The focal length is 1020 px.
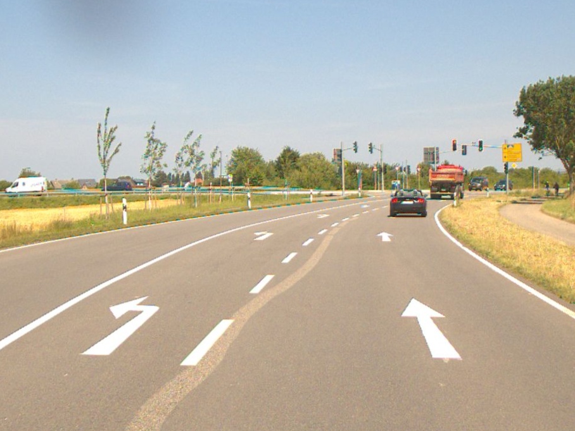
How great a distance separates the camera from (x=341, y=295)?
1386cm

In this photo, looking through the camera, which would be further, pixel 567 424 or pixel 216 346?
pixel 216 346

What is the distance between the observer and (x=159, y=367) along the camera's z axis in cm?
837

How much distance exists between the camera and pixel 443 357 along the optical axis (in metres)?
8.97

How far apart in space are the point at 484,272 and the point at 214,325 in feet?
26.7

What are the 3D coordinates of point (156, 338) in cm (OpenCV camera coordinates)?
(-128, 114, 999)

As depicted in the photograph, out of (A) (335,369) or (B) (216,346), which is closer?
(A) (335,369)

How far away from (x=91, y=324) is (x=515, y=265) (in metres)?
10.3

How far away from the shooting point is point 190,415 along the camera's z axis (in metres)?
6.66

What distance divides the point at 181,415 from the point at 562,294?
28.7ft

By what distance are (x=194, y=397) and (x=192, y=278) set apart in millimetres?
9255

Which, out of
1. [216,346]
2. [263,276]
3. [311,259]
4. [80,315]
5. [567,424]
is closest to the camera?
[567,424]

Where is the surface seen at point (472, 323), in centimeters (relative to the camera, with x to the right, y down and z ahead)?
(202, 112, 1118)

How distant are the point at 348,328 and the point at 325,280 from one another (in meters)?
5.49

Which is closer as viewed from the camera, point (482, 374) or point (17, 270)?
point (482, 374)

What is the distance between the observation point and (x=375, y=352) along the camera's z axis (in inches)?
362

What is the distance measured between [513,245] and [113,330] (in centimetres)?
1489

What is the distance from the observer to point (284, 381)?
25.6 ft

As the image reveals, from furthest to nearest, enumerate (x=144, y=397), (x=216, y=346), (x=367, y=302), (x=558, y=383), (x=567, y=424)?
(x=367, y=302) → (x=216, y=346) → (x=558, y=383) → (x=144, y=397) → (x=567, y=424)

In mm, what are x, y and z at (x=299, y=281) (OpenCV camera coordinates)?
(190, 966, 15859)

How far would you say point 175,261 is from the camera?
19835mm

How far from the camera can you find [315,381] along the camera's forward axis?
308 inches

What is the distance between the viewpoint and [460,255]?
862 inches
